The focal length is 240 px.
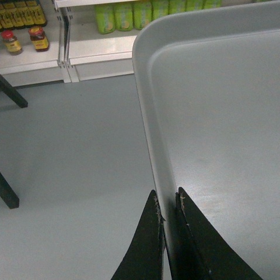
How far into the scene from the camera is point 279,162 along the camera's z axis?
0.11 meters

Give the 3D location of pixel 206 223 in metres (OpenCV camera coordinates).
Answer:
(0.022, 0.027, 0.075)

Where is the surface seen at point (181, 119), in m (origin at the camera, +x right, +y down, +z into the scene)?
(0.022, -0.011, 0.124)

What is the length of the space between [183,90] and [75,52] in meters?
1.24

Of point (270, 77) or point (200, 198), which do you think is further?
point (270, 77)

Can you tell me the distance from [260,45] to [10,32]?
4.349 ft

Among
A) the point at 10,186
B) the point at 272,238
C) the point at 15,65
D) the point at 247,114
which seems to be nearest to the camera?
the point at 272,238

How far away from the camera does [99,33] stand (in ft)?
4.37

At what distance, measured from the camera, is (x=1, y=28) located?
136.4 cm

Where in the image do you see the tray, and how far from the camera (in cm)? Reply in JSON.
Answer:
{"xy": [246, 116], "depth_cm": 12.3}

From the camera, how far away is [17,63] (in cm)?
120.3

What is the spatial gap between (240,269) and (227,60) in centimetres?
12.1

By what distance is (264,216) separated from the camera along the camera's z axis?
0.316 ft

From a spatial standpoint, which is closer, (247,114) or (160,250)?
(160,250)

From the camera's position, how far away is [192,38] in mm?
149

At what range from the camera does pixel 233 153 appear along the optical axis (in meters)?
0.11

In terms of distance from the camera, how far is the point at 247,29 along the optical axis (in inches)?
5.88

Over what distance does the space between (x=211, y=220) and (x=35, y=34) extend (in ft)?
4.34
